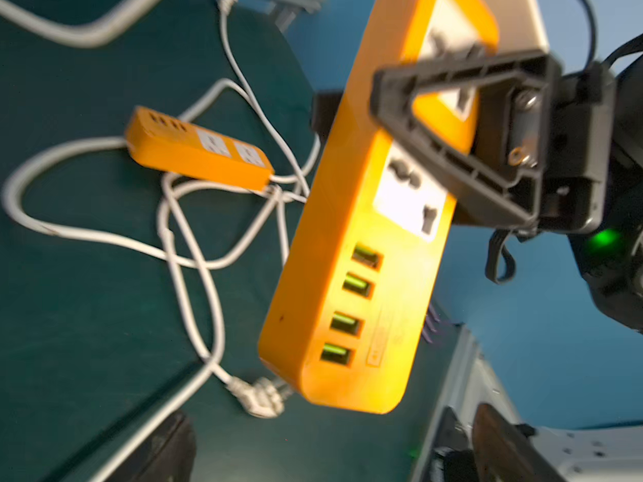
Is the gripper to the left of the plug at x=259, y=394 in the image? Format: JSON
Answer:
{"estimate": false}
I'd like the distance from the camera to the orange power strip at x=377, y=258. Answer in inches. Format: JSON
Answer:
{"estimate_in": 4.7}
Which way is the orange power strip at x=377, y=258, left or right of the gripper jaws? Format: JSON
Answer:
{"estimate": "right"}
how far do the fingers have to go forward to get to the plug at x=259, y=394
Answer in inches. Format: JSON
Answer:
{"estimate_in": 6.2}
